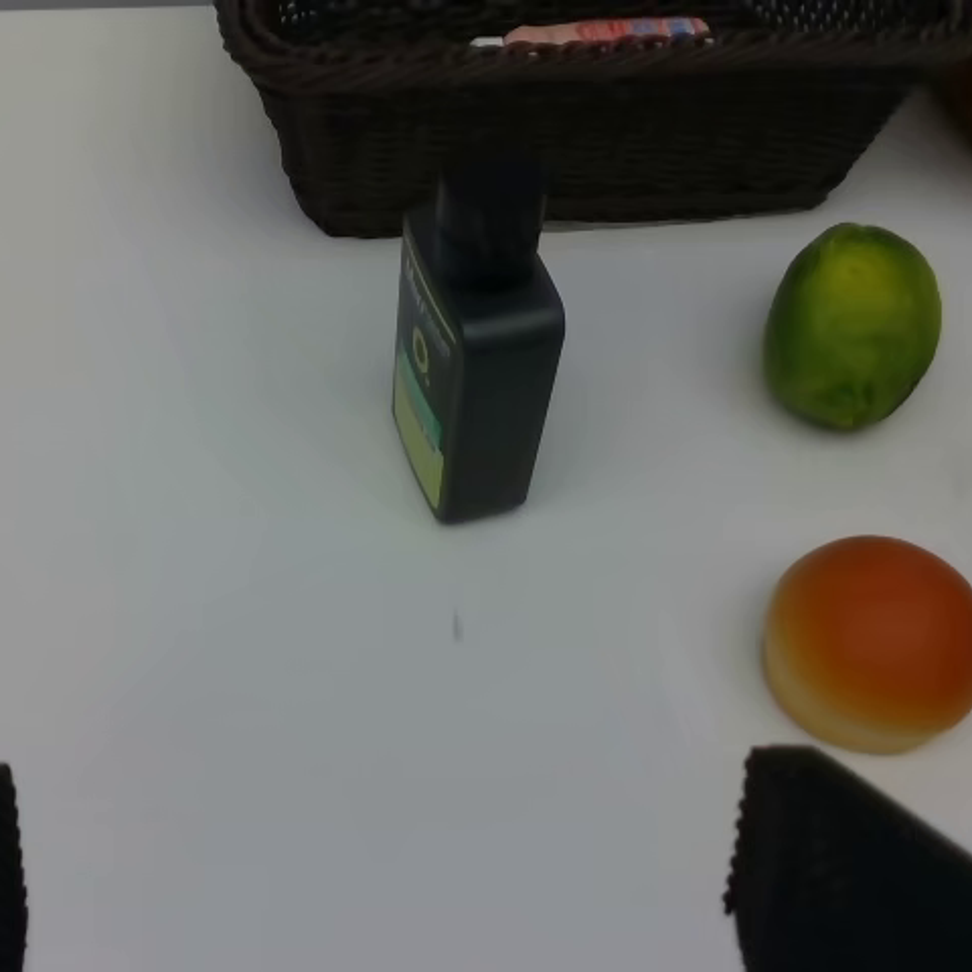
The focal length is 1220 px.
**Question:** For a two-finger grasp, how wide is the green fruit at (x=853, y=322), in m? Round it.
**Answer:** 0.06 m.

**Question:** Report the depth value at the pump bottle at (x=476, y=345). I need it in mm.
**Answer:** 352 mm.

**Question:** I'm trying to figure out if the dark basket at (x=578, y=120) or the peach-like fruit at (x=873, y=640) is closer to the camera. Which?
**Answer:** The peach-like fruit.

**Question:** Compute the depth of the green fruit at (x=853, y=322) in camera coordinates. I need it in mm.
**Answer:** 426 mm.

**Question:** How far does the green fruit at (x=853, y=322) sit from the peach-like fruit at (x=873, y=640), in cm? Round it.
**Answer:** 13 cm.

